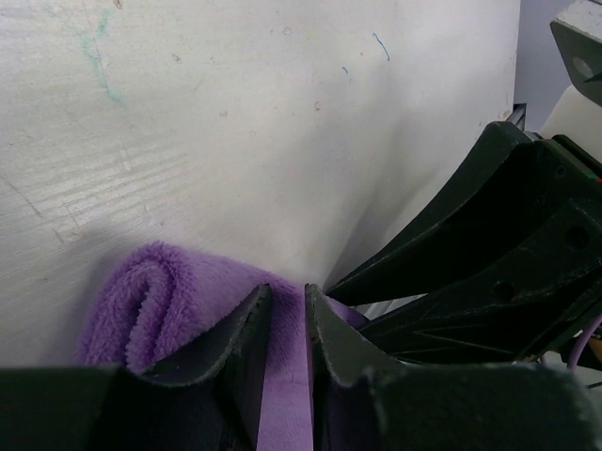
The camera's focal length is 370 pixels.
Question: what depth is the purple towel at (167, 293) at
Roughly is fine.
Answer: Close to 107 mm.

Question: For the next grasp on the purple towel, shift left or shift right?
Answer: I'd say left.

